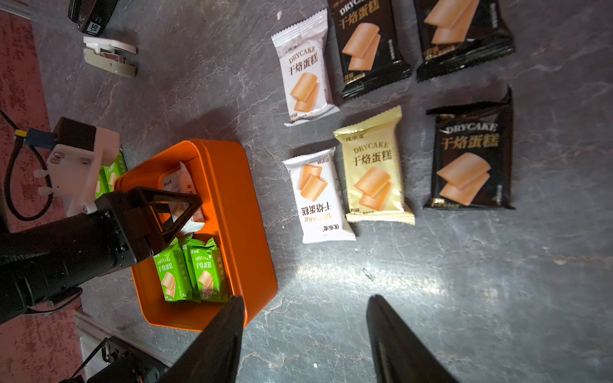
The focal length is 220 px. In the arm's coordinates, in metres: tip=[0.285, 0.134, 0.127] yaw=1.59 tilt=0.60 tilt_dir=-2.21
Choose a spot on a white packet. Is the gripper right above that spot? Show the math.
White packet: at (324, 224)
Going straight down, the gripper lands at: (365, 233)
Offset right in the picture ≈ -0.035 m
Offset up in the picture ≈ 0.007 m
Picture right, in the arm's axes = (cos(yaw), sin(yaw)) = (cos(1.59), sin(1.59)) = (-0.019, 1.000)
Picture up, in the arm's axes = (-sin(yaw), cos(yaw)) = (-1.000, -0.019)
Move = offset right × picture right + offset up × picture up = -0.035 × (-0.019, 1.000) + 0.007 × (-1.000, -0.019) = (-0.006, -0.035) m
Goal = tip + move = (0.285, 0.134) + (-0.006, -0.035) = (0.279, 0.099) m
Distance to move = √((-0.006)² + (-0.035)²) = 0.036 m
Lined up (within 0.02 m)? 0.036 ≥ 0.02, so no
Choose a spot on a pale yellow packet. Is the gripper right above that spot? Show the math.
Pale yellow packet: at (373, 174)
Going straight down, the gripper lands at: (365, 233)
Offset right in the picture ≈ 0.008 m
Offset up in the picture ≈ 0.052 m
Picture right, in the arm's axes = (cos(yaw), sin(yaw)) = (cos(1.59), sin(1.59)) = (-0.019, 1.000)
Picture up, in the arm's axes = (-sin(yaw), cos(yaw)) = (-1.000, -0.019)
Move = offset right × picture right + offset up × picture up = 0.008 × (-0.019, 1.000) + 0.052 × (-1.000, -0.019) = (-0.052, 0.007) m
Goal = tip + move = (0.285, 0.134) + (-0.052, 0.007) = (0.233, 0.141) m
Distance to move = √((-0.052)² + 0.007²) = 0.052 m
Lined up (within 0.02 m)? 0.052 ≥ 0.02, so no
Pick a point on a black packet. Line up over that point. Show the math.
Black packet: at (352, 12)
Going straight down, the gripper lands at: (365, 233)
Offset right in the picture ≈ -0.013 m
Offset up in the picture ≈ 0.171 m
Picture right, in the arm's axes = (cos(yaw), sin(yaw)) = (cos(1.59), sin(1.59)) = (-0.019, 1.000)
Picture up, in the arm's axes = (-sin(yaw), cos(yaw)) = (-1.000, -0.019)
Move = offset right × picture right + offset up × picture up = -0.013 × (-0.019, 1.000) + 0.171 × (-1.000, -0.019) = (-0.171, -0.016) m
Goal = tip + move = (0.285, 0.134) + (-0.171, -0.016) = (0.114, 0.118) m
Distance to move = √((-0.171)² + (-0.016)²) = 0.172 m
Lined up before the move (within 0.02 m)? 0.172 ≥ 0.02, so no
